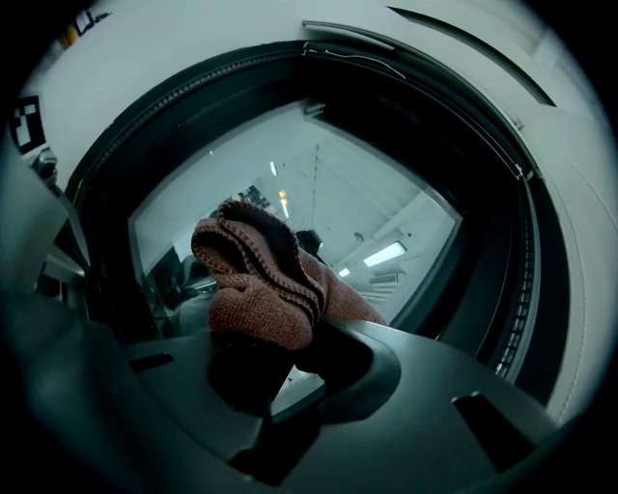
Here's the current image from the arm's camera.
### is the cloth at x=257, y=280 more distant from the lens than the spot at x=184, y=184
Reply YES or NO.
NO

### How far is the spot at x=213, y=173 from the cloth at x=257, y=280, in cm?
That's roughly 56.1 cm.

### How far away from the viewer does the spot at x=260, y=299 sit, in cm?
6.6 cm or so.

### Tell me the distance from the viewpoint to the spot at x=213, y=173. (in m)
The spot at x=213, y=173 sits about 0.440 m away.

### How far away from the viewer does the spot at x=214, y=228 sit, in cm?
Roughly 7.3 cm from the viewpoint.

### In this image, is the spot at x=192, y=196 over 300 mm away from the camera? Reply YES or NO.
YES

